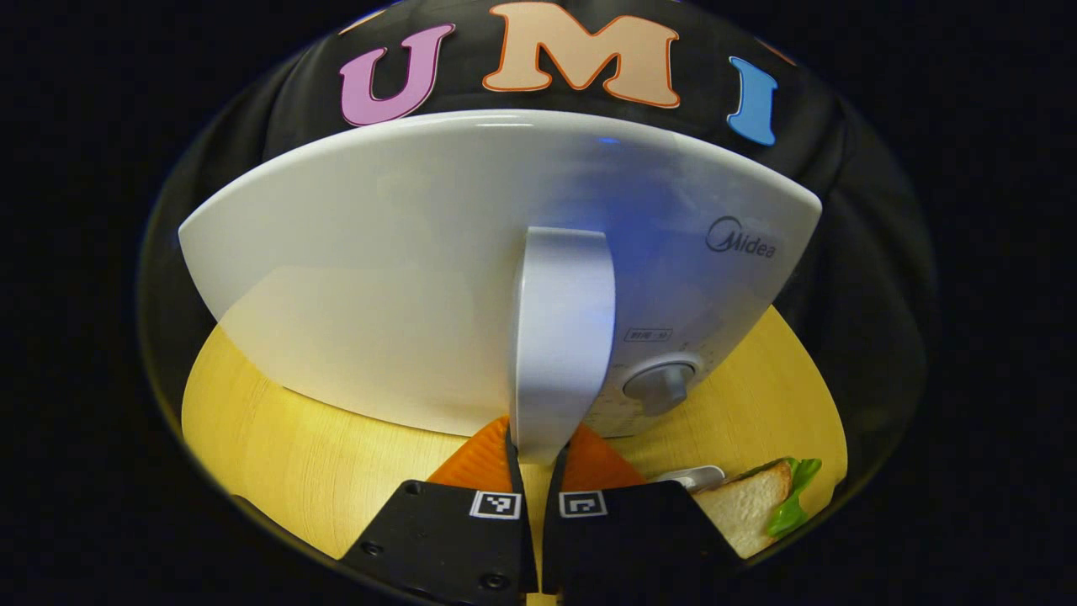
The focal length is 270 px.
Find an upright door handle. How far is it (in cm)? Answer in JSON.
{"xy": [562, 320], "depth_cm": 5.4}
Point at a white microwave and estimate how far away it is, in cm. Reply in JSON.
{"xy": [379, 277], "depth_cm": 7.6}
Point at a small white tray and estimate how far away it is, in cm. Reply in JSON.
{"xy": [693, 475], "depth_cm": 15.3}
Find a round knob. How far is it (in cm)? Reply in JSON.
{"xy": [664, 387], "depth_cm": 10.6}
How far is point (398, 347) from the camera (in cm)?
10.3
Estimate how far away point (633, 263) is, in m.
0.07
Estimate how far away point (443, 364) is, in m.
0.11
